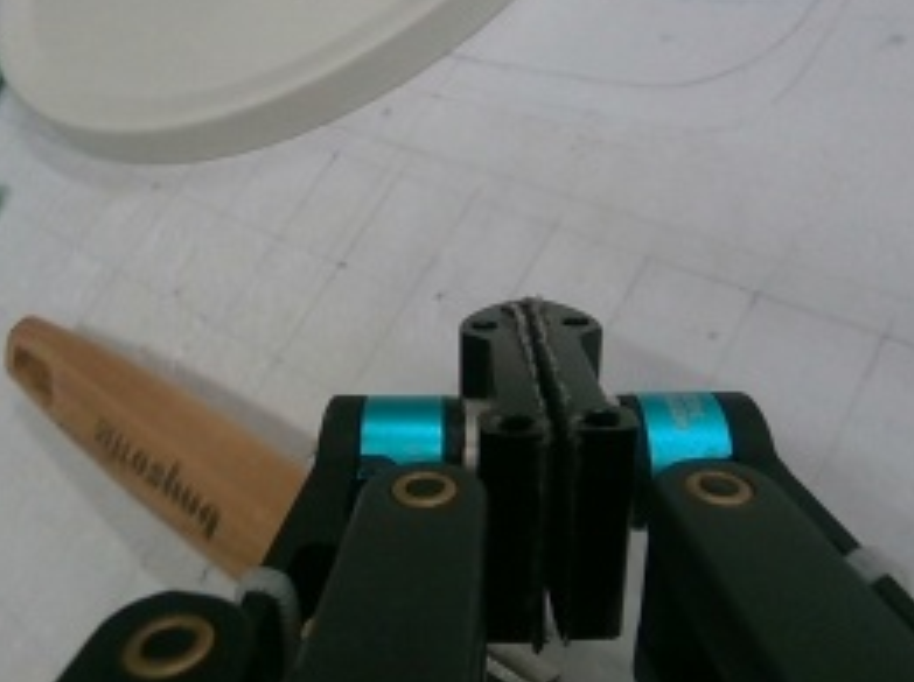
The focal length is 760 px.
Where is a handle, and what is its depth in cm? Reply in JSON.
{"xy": [159, 445], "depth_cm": 14.3}
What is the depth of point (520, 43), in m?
0.168
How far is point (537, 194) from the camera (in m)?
0.149
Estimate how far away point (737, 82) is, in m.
0.143
